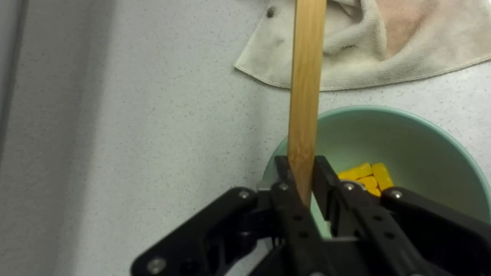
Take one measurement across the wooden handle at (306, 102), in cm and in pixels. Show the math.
True span ≈ 1.5 cm
Endpoints: (290, 102), (318, 103)
Span in pixels = √((318 - 290)² + (103 - 102)²) = 28 px
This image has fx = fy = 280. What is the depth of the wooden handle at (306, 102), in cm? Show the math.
Distance from the camera = focal length · true span / span in pixels = 280 · 1.5 / 28 = 15.0 cm
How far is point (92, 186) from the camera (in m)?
0.434
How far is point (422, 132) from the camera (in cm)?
21.7
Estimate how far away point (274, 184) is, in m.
0.132
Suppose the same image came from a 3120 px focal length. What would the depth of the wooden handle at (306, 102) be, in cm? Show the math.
Distance from the camera = focal length · true span / span in pixels = 3120 · 1.5 / 28 = 167.1 cm
